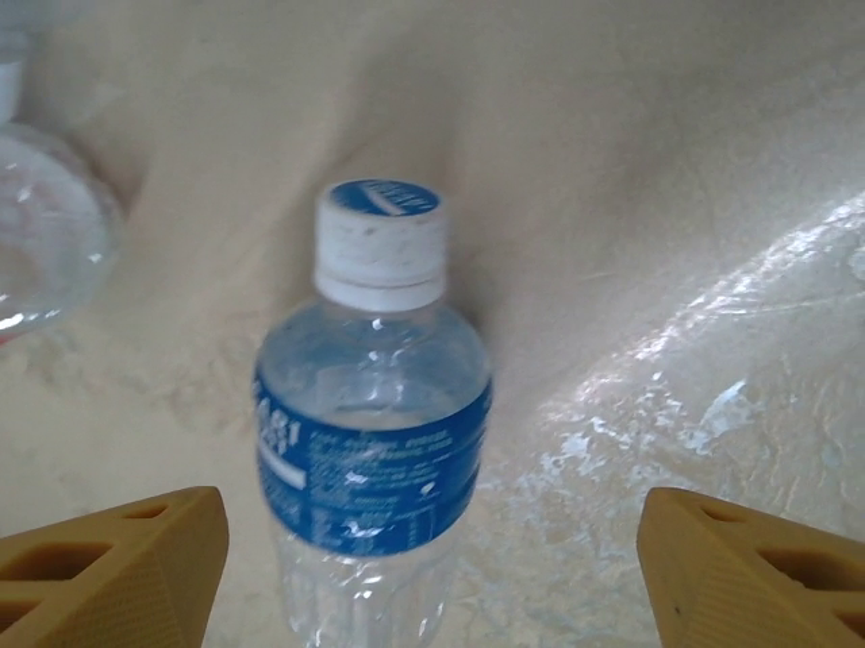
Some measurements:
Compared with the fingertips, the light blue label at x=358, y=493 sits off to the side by 2 centimeters left.
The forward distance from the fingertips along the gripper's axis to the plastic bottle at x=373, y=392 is 3 centimeters.
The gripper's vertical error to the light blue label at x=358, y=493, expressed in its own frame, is 2 centimeters down.
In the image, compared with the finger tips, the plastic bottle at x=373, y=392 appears higher.
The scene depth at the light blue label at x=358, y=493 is 13 centimeters.
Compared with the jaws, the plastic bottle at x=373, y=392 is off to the left.
